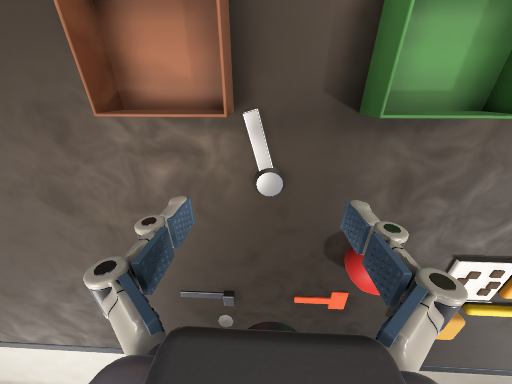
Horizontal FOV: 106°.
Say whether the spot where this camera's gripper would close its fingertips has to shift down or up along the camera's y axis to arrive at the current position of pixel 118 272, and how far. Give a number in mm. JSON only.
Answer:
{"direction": "down", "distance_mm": 19}

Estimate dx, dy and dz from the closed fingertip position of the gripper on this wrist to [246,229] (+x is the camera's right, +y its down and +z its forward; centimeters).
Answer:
(-2.2, 4.4, 16.1)

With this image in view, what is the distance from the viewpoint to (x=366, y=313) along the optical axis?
380 mm

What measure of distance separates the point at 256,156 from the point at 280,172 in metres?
0.037

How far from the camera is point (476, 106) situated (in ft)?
0.678

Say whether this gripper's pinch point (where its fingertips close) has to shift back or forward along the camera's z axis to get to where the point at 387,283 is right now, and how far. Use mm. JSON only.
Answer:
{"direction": "back", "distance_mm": 51}

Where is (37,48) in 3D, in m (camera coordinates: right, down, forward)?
(-0.228, -0.150, 0.204)

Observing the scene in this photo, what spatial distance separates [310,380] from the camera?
0.88 inches

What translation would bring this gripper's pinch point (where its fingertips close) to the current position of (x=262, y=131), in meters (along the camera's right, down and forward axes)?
(0.000, -0.084, 0.088)

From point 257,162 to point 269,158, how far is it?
0.016m

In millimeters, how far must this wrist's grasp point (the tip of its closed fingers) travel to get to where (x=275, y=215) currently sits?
149

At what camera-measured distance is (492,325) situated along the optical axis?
379mm

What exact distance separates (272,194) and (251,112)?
0.341 ft

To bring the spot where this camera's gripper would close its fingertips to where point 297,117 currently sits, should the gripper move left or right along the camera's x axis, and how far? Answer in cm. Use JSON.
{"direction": "right", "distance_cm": 4.0}

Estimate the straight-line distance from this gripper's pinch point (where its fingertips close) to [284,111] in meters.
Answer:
0.135

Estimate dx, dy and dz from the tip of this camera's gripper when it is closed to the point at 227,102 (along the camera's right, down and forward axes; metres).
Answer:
(-0.035, -0.098, 0.044)

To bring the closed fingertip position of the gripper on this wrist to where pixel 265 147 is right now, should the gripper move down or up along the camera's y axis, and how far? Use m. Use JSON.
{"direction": "up", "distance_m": 0.068}

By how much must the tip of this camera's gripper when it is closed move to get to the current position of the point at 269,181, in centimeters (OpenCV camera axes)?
(1.0, -2.7, 10.9)

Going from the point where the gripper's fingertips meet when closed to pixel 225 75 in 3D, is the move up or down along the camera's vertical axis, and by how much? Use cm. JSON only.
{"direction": "up", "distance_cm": 11.7}

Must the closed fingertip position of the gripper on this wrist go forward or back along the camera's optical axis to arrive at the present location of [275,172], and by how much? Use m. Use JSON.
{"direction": "forward", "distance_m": 0.105}
